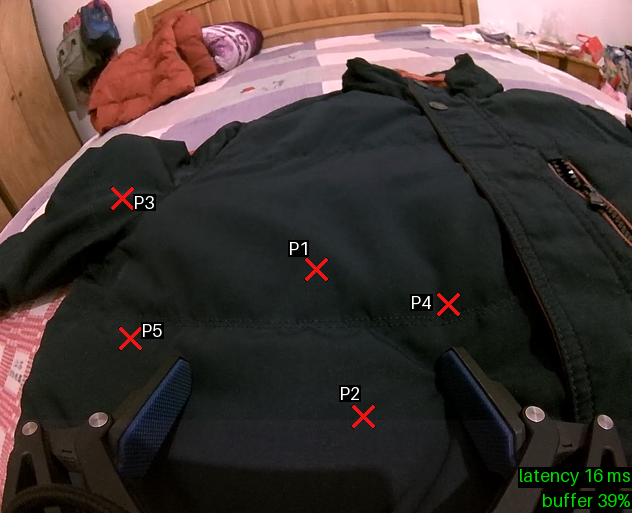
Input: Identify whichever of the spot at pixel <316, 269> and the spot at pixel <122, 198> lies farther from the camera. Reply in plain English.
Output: The spot at pixel <122, 198> lies farther out.
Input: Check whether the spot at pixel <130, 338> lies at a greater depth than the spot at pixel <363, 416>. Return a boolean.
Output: True
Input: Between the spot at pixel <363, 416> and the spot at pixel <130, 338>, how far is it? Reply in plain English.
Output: About 12.5cm apart.
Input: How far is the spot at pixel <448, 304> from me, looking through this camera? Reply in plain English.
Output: Somewhere near 10.3cm.
